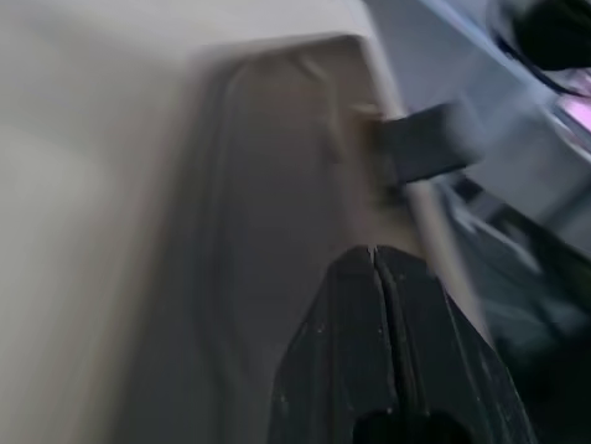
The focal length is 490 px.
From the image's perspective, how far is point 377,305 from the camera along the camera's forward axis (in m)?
0.070

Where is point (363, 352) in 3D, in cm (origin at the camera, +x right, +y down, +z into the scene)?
(0.9, 1.7, 6.3)

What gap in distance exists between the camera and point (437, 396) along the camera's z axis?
5.8 cm

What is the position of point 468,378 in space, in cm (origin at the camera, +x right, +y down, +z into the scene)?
(2.2, 2.0, 6.0)

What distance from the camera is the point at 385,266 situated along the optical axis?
79mm

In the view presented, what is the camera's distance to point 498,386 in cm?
6.0

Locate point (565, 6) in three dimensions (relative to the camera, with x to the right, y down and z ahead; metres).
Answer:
(0.182, -0.146, 0.317)

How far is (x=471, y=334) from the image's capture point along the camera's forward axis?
0.066 meters

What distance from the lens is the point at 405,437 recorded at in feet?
0.191

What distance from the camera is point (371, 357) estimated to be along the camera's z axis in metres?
0.063

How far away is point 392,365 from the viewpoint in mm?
62

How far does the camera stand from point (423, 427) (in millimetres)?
57
